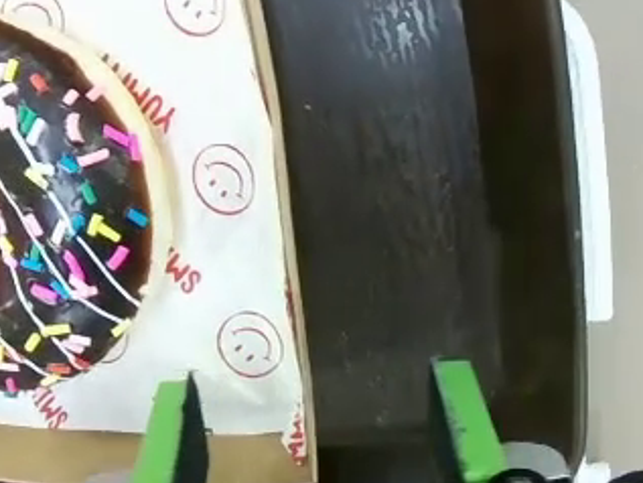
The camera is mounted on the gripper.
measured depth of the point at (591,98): 335 mm
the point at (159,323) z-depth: 203 mm
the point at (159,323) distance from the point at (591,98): 239 mm
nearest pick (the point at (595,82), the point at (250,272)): the point at (250,272)
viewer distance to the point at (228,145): 181 mm
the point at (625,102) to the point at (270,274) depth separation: 165 mm
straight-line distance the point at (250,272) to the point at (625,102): 256 mm
